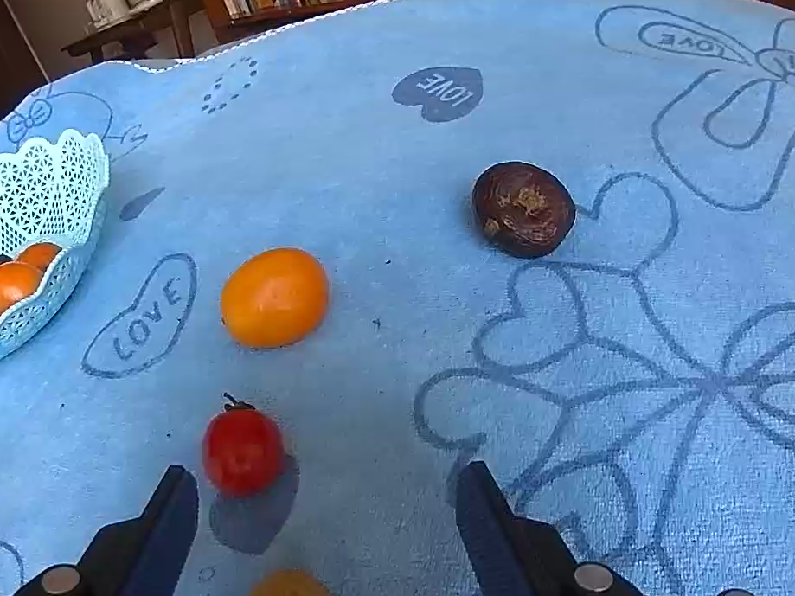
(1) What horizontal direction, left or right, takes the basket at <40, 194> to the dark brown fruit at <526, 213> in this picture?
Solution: right
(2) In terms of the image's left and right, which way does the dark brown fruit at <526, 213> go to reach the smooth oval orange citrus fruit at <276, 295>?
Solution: left
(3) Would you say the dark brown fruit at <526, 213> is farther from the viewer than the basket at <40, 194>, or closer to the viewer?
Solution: closer
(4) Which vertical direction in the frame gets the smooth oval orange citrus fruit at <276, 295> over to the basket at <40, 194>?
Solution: up
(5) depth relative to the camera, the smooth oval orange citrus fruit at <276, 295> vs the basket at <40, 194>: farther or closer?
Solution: closer
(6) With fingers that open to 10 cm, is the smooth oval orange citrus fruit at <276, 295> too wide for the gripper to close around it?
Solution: no
